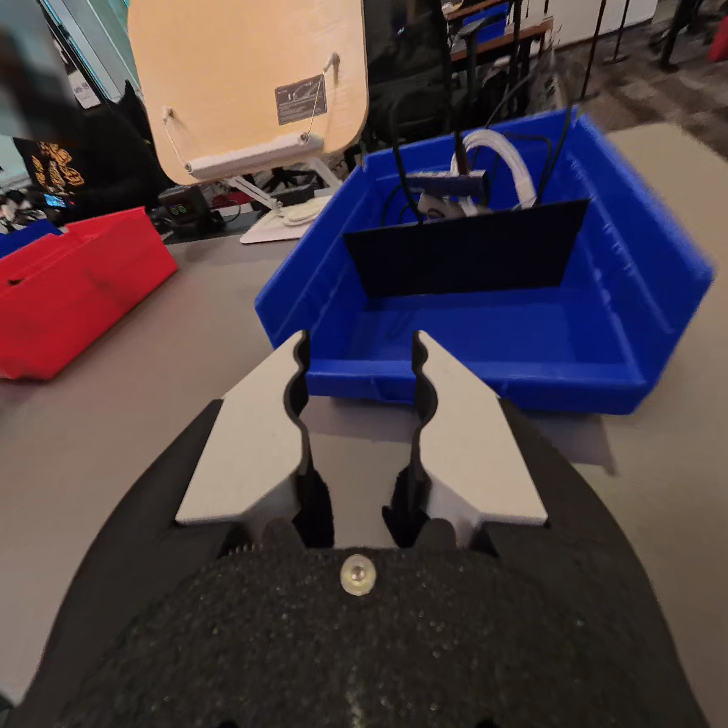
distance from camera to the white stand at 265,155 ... 0.40 m.
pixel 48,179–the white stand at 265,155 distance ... 1.38 m.
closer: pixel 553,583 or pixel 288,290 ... Pixel 553,583.
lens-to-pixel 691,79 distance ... 2.47 m.
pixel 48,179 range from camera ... 1.16 m.
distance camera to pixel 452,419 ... 0.09 m.
